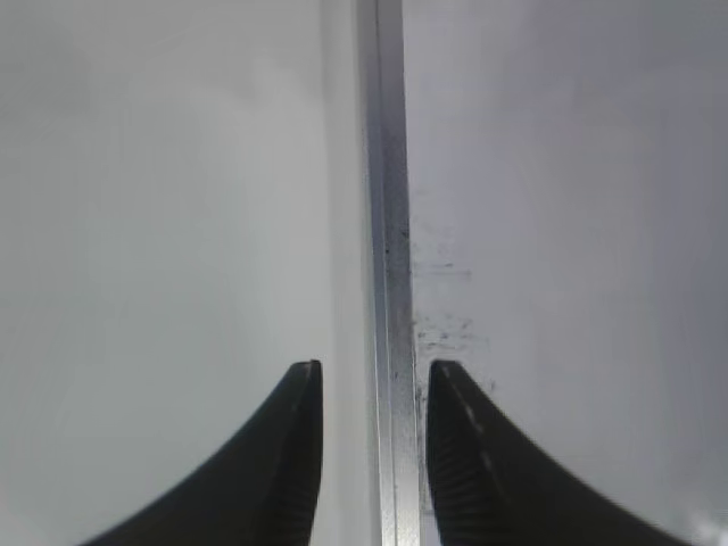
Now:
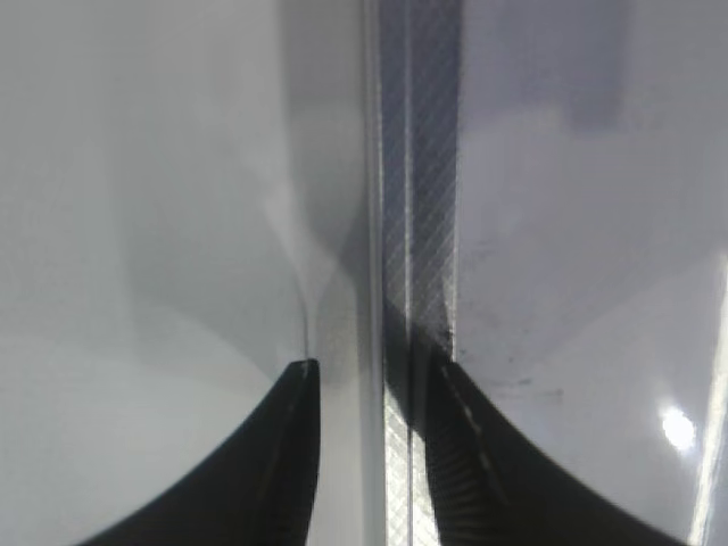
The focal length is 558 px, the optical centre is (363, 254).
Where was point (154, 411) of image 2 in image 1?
[247, 305]
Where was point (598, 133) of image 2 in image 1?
[489, 147]
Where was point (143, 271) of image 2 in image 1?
[248, 221]
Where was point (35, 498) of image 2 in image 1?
[175, 358]
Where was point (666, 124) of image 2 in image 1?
[526, 143]
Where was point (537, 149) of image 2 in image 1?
[456, 155]
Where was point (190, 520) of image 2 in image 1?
on the gripper
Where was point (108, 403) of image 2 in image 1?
[223, 298]
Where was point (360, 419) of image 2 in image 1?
[365, 319]
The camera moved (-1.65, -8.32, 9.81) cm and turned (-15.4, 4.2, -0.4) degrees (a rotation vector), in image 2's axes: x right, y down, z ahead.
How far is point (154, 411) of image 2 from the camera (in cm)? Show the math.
Match in image 1: (247, 305)
Lens distortion: small
With the camera's turn undone = (247, 305) rotated by (15.4, -4.2, 0.4) degrees = (202, 152)
Shift in y = 152 - 411 = -259 px
Pixels from centre = 152 - 254 = -102 px
Depth = (focal length * move down - pixels from centre * move ahead) / shift = (558 * (-8.32) - (-102) * 9.81) / (-259) = (-4642.56 - (-1000.62)) / (-259) = -3641.94 / (-259) = 14.1 cm
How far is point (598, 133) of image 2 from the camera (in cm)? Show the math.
Match in image 1: (489, 147)
Lens distortion: small
With the camera's turn undone = (489, 147) rotated by (15.4, -4.2, 0.4) degrees = (457, -17)
Shift in y = -17 - 133 = -150 px
Pixels from centre = -17 - 254 = -271 px
Depth = (focal length * move down - pixels from centre * move ahead) / shift = (558 * (-8.32) - (-271) * 9.81) / (-150) = (-4642.56 - (-2658.51)) / (-150) = -1984.05 / (-150) = 13.2 cm
